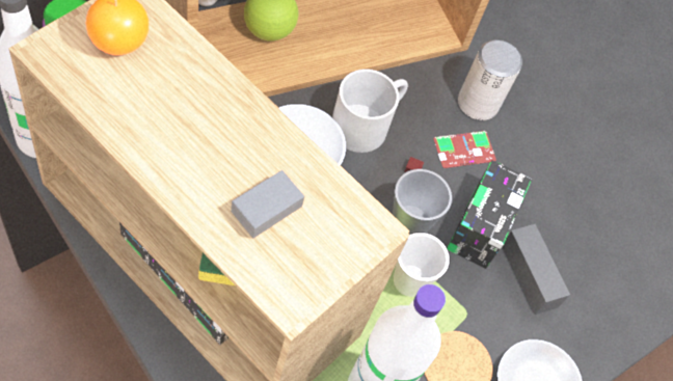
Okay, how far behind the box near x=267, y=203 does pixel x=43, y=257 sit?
3.7 ft.
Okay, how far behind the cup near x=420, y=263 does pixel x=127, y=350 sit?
2.4 ft.
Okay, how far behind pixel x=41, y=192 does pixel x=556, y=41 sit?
0.9 ft.
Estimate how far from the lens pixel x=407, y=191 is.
4.3 ft.
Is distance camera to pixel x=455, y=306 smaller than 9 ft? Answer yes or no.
Yes.
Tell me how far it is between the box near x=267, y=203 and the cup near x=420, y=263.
1.3 ft.
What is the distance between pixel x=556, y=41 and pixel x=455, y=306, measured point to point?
1.7 ft.
